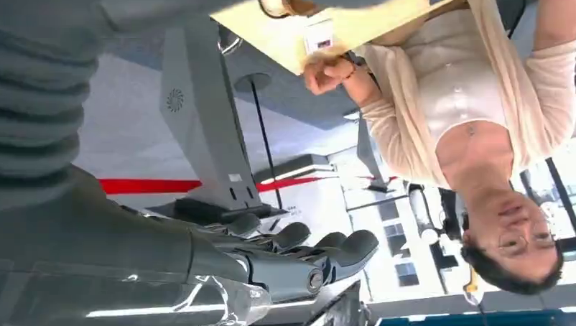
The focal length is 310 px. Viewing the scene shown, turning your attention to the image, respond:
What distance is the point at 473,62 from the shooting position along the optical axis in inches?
27.47

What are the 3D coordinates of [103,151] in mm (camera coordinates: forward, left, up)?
(2906, 1743, 106)

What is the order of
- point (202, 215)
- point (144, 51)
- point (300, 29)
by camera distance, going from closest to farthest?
point (300, 29) → point (202, 215) → point (144, 51)

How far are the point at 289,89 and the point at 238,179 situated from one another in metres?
1.654

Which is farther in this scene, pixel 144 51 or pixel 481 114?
pixel 144 51

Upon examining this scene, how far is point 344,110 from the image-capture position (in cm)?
364.5

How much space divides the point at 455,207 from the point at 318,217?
3.890 m

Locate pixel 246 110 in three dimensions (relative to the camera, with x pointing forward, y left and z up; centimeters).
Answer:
(287.1, 38.0, 48.0)

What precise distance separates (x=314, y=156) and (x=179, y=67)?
15.336 feet

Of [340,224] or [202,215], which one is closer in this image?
[202,215]

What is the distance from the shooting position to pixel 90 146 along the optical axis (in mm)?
2705

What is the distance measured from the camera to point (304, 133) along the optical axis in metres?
4.188

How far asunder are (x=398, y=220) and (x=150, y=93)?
4.804 m

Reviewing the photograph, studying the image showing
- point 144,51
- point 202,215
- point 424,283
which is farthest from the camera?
point 424,283

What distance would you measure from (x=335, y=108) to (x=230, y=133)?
2391 millimetres

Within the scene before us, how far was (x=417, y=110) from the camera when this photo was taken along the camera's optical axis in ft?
2.419

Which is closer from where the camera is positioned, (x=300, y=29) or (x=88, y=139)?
(x=300, y=29)

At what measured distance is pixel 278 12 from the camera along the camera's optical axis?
1.613 ft

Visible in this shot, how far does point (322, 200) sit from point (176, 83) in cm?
474.1

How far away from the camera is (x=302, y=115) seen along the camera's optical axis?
11.286ft

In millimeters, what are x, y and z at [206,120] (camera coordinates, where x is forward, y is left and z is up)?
(1176, 309, 162)

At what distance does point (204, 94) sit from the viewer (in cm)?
121.3

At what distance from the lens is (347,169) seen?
6.255 m
